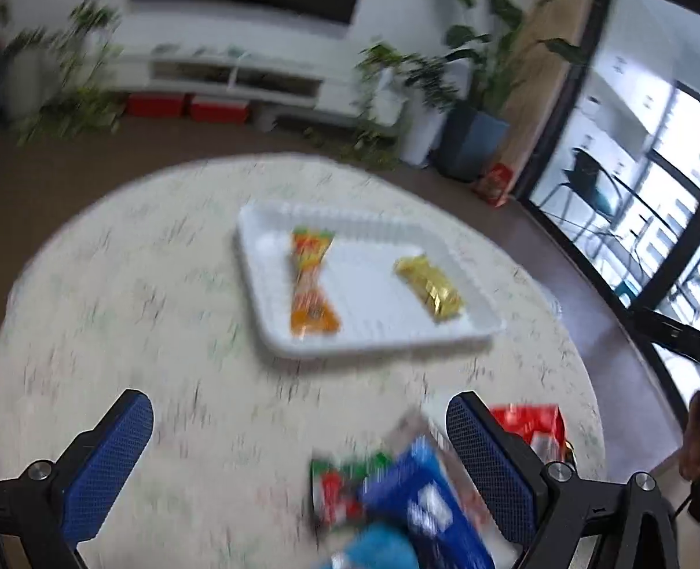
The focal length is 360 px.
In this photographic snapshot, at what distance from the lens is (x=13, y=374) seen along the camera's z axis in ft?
0.652

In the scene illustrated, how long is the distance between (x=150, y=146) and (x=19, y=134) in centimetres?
101.8

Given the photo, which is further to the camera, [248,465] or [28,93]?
[28,93]

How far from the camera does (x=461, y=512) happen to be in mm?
216

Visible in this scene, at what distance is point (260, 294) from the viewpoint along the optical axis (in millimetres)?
335

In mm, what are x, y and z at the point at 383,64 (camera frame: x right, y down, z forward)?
(274, -1495, 2103)

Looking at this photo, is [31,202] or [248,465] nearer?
[248,465]

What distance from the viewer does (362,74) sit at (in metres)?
2.239

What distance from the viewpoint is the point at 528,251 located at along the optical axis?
7.270 ft

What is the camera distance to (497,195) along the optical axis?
254.3 cm

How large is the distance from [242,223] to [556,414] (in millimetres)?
417

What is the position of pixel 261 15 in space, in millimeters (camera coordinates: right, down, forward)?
(-500, -1766, 1793)

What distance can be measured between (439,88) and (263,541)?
102.64 inches

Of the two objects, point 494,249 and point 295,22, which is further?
point 295,22

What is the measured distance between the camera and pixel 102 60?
1492mm

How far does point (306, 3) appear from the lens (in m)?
1.824

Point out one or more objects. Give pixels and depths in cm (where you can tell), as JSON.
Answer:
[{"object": "gold wrapped snack", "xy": [429, 284], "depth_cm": 47.8}, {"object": "orange snack stick", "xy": [310, 287], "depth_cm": 37.5}, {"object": "white tray", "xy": [259, 263]}]

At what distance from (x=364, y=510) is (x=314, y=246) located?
0.294 metres
